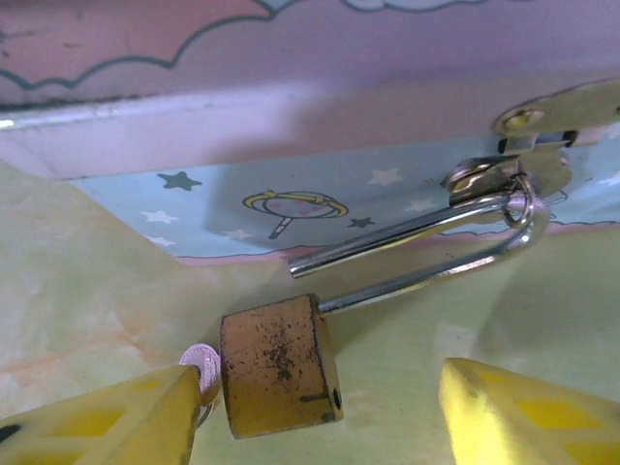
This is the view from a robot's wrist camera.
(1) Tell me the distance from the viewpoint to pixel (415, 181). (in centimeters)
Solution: 7.4 centimeters from the camera.
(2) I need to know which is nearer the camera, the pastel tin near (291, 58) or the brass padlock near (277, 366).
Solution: It's the pastel tin.
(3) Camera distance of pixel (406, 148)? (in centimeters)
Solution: I'd estimate 6.3 centimeters.
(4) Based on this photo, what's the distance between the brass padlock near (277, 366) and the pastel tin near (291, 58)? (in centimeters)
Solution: About 6.7 centimeters apart.
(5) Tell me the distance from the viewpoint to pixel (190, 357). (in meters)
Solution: Close to 0.102 meters.
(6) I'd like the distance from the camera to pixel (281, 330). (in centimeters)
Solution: It's about 9.0 centimeters away.
